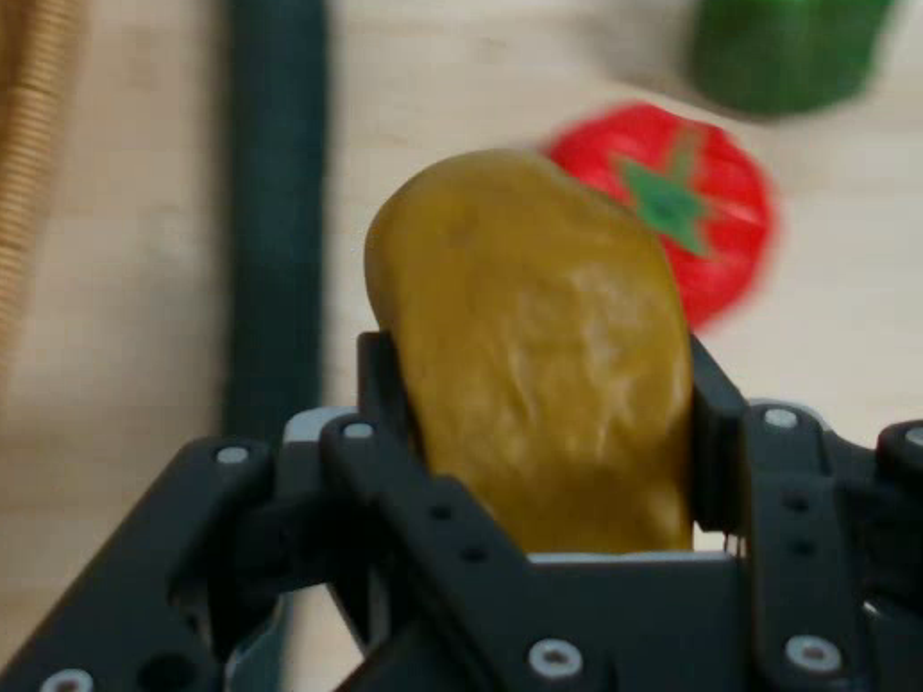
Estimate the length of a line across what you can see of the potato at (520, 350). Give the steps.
Real span ≈ 4.4 cm
Opposite edges: (397, 350), (689, 350)
Apparent span = 689 - 397 = 292 px
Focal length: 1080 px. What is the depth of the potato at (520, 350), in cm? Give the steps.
Depth = focal length * real span / apparent span = 1080 * 4.4 / 292 = 16.3 cm
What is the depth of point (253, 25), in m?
0.358
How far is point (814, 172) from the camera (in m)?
0.385
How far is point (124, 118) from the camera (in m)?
0.379
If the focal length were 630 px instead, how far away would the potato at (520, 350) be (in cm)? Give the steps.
Depth = focal length * real span / apparent span = 630 * 4.4 / 292 = 9.5 cm
